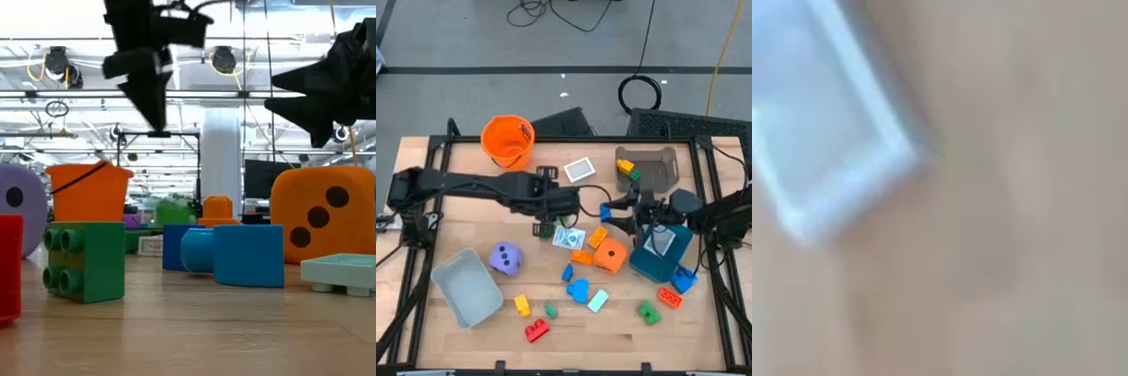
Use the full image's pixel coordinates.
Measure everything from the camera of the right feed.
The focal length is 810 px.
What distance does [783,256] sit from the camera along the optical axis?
343mm

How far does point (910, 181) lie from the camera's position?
0.307 meters

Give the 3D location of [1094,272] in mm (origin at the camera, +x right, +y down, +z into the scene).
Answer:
(52, 28, 268)

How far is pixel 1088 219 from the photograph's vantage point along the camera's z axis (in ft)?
0.879

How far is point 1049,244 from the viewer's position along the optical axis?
277mm

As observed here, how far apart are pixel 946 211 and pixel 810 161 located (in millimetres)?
53

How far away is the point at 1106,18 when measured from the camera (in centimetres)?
26.3

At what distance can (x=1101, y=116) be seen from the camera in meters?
0.265

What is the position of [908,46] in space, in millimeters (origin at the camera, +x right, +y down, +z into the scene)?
(-10, -51, 305)

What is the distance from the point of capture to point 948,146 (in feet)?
0.975

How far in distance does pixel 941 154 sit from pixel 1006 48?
0.146 feet

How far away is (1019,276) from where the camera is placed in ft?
0.929

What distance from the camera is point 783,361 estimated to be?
0.346 m

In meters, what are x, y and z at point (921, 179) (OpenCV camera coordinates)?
(-0.006, -0.003, 0.305)

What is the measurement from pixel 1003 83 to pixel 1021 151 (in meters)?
0.024
